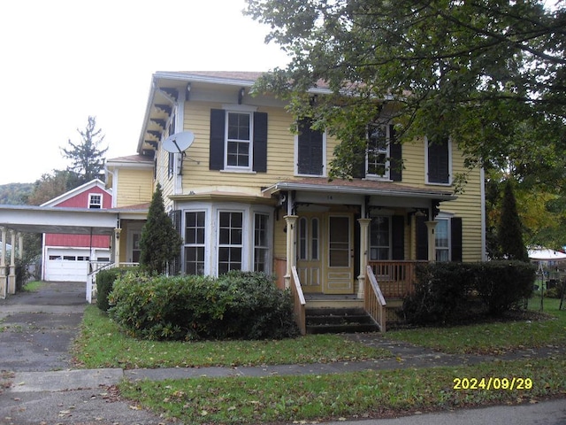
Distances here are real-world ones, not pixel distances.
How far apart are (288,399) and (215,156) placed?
29.0 feet

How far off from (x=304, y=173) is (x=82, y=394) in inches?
371

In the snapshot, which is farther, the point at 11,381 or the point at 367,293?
the point at 367,293

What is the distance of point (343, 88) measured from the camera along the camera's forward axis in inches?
463

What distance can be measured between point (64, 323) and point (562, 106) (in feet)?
40.5

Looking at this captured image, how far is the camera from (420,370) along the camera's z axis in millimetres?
8195

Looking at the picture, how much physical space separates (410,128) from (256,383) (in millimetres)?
6473

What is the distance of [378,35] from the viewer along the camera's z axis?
946 cm

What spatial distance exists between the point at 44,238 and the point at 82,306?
59.8ft

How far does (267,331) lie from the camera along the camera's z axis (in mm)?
11227

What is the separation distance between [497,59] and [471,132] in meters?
3.23

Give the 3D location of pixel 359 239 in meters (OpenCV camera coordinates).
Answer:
(2.14, 0.75, 14.89)

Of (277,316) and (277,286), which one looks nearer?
(277,316)

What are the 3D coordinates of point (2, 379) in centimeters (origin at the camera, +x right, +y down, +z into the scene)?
(-388, 230, 736)

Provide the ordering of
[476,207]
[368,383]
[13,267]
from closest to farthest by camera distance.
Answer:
[368,383] → [476,207] → [13,267]

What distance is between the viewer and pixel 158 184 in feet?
47.4

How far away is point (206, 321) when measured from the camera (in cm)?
1101

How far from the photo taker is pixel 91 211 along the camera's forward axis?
19.0 metres

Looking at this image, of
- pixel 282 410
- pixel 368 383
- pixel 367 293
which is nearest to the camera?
pixel 282 410

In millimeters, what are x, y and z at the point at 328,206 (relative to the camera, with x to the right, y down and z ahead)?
(1262, -159, 14773)

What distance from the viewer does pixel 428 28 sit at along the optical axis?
9906 mm

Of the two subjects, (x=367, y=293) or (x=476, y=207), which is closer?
(x=367, y=293)

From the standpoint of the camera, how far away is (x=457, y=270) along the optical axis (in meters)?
13.2
